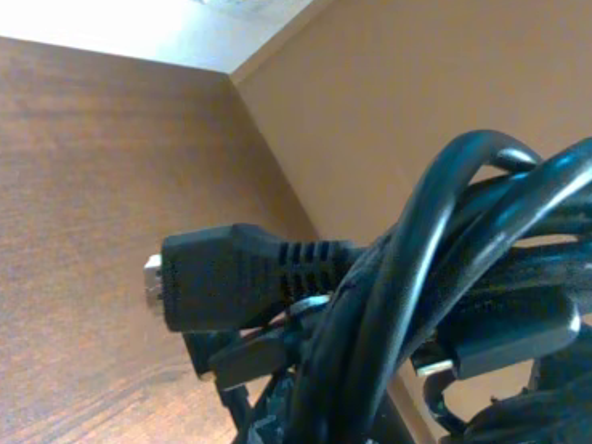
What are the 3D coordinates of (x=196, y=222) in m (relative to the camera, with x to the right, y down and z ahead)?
(-0.127, 0.000, 0.690)

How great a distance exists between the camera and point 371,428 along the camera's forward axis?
74 millimetres

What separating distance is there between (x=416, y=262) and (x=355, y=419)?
0.082ft

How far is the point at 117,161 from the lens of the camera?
2.096ft

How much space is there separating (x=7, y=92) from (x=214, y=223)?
0.923ft

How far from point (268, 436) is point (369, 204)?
0.823 m

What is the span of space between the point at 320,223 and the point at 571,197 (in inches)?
32.72

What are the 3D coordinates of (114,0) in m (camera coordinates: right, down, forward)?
(-0.214, -0.264, 0.633)

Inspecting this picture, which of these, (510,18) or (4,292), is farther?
(510,18)

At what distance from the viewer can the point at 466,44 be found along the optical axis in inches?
30.77

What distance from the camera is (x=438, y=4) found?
0.793 m

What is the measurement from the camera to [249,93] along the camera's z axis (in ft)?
3.163

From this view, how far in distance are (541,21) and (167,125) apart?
562mm

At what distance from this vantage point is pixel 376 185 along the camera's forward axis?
0.871 meters

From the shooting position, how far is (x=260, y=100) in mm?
955

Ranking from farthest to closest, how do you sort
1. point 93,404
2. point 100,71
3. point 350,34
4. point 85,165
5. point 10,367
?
point 350,34 → point 100,71 → point 85,165 → point 93,404 → point 10,367

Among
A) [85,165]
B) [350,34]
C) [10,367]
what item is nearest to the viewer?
[10,367]

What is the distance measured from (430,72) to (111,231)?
1.752 feet

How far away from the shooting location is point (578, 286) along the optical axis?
0.097m

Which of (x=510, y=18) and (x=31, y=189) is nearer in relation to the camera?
(x=31, y=189)

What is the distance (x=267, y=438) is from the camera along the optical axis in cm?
6.9

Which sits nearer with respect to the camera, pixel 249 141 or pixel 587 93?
pixel 587 93

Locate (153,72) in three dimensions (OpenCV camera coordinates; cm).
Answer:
(-21.0, -22.1, 78.7)
